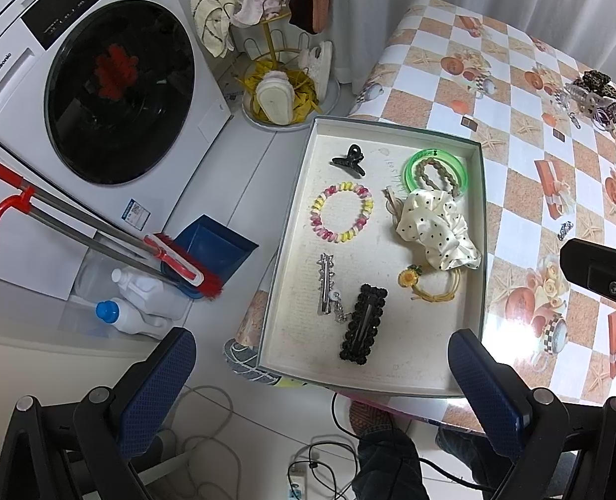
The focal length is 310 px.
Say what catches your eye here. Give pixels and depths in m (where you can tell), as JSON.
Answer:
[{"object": "black barrette", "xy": [362, 323], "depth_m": 0.296}, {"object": "green bangle", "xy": [463, 171]}, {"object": "power strip", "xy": [298, 494], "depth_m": 0.689}, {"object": "washing machine", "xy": [85, 68], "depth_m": 0.447}, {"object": "slipper rack", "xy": [279, 52]}, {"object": "pastel spiral tie", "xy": [343, 212]}]

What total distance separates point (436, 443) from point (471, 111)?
2.869 feet

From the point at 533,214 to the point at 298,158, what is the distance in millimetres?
853

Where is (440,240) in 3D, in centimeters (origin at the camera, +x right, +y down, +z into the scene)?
(12.4, -0.9, 26.8)

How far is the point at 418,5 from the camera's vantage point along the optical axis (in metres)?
0.483

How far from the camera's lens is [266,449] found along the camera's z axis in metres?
0.771

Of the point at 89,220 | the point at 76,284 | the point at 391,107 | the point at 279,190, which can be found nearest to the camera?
the point at 391,107

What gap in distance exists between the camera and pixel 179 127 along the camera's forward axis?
0.849 metres

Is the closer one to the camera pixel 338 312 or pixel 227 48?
pixel 338 312

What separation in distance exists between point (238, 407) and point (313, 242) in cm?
72.0

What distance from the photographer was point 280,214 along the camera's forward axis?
99.7cm

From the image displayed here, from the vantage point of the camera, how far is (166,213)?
3.180 ft

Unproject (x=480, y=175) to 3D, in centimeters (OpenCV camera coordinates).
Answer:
(20.2, -8.7, 31.2)

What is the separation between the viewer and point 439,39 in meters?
0.432

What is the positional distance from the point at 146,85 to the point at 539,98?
2.943 feet

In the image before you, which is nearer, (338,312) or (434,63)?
(338,312)

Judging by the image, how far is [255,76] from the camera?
1116 mm

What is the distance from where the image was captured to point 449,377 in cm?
27.9
